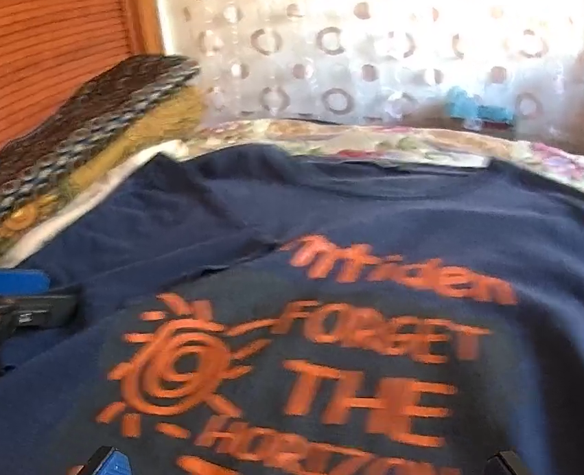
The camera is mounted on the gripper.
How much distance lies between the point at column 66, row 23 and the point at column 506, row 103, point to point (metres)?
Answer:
1.79
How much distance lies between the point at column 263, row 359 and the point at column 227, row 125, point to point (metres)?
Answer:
1.39
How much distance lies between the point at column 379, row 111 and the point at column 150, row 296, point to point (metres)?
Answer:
1.99
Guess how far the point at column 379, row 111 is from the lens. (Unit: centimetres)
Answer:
202
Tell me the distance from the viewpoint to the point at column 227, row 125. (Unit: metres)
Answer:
1.47
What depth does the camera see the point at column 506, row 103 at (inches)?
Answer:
69
